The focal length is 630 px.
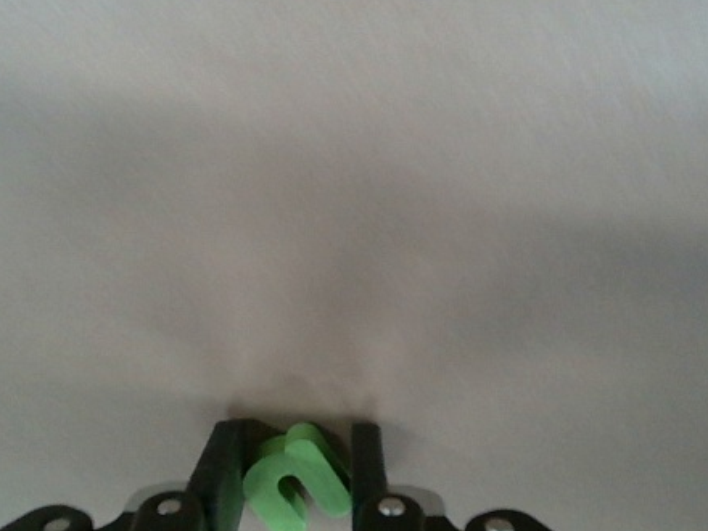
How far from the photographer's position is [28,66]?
5.36 inches

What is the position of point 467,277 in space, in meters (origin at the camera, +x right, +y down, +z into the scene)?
(0.027, 0.003, 0.150)

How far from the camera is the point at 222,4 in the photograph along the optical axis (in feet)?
0.44

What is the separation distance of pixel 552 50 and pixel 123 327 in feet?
0.39

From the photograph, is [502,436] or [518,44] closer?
[518,44]

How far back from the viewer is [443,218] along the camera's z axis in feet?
0.48

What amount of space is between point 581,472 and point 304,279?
0.09m

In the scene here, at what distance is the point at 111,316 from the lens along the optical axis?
0.494ft

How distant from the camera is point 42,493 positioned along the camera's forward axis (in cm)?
16.2

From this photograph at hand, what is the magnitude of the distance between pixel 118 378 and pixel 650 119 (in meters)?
0.14

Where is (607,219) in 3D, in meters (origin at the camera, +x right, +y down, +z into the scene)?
(0.059, -0.011, 0.147)

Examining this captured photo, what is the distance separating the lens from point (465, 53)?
13.7 cm

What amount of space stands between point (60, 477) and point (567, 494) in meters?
0.13

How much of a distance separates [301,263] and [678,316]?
0.09m

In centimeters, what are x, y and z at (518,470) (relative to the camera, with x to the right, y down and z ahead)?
(4.2, 5.3, 16.3)

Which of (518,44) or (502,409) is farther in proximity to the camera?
(502,409)

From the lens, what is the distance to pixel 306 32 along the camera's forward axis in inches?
5.34

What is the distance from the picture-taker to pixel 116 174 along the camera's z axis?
0.467 ft

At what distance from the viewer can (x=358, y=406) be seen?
0.517 feet
